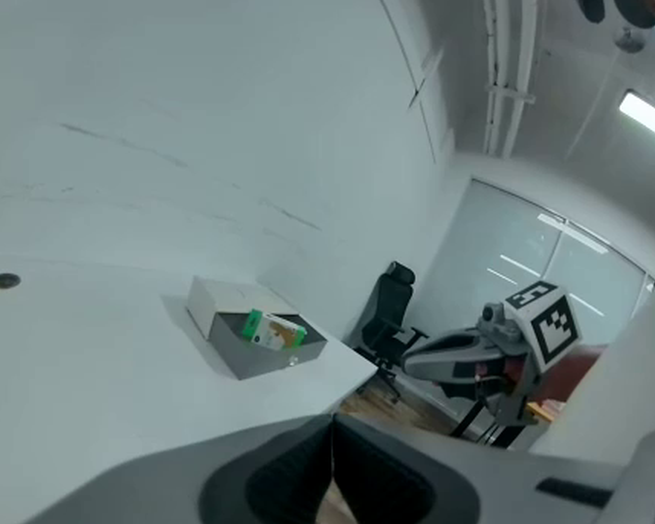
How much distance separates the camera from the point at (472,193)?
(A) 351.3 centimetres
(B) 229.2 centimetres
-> B
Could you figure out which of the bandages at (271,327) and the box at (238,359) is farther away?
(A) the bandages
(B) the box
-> A
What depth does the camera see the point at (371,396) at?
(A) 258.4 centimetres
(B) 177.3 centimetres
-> B
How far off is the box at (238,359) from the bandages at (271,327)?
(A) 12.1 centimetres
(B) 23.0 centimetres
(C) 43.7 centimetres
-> A
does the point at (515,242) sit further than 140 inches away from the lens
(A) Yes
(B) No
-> B
